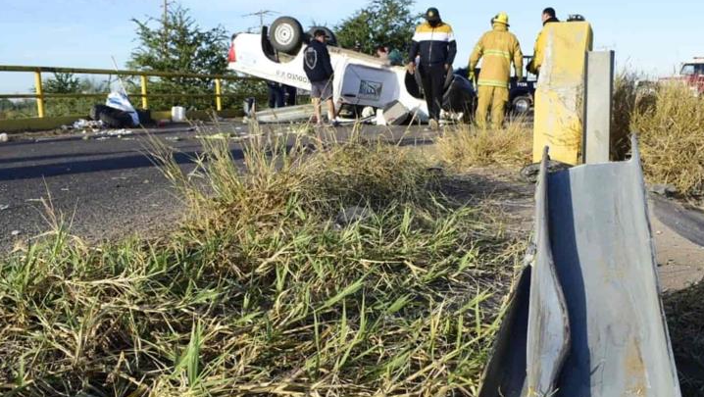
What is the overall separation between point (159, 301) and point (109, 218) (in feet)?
6.83

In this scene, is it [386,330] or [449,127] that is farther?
[449,127]

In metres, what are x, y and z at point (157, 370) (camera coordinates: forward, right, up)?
(2.26, -0.61, -0.54)

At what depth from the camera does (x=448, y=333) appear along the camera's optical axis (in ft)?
8.43

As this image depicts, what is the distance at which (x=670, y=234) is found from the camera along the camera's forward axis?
15.9 feet

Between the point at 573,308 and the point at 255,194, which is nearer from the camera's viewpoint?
the point at 573,308

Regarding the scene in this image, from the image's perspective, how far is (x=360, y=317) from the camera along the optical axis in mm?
2608

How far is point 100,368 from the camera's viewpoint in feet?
7.43

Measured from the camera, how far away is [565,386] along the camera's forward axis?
1.98 metres

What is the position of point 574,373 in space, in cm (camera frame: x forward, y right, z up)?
(200, 63, -50)

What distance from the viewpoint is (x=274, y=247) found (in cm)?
312

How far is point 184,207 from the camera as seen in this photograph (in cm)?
455

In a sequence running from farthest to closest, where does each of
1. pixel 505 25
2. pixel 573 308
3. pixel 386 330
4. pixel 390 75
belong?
pixel 390 75 → pixel 505 25 → pixel 386 330 → pixel 573 308

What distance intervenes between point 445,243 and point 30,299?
6.22 ft

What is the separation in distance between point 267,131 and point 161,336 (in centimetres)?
208

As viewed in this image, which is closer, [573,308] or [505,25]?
[573,308]

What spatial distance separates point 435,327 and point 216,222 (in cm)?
146

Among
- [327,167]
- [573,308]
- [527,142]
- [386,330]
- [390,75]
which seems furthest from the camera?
[390,75]

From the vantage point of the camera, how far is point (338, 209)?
3939 millimetres

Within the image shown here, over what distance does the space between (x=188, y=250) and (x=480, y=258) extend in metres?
1.39

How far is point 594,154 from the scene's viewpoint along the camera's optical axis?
5.58 metres

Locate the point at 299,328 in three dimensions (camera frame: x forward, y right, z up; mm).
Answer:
(2510, -184, -460)

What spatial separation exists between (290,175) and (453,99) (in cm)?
872
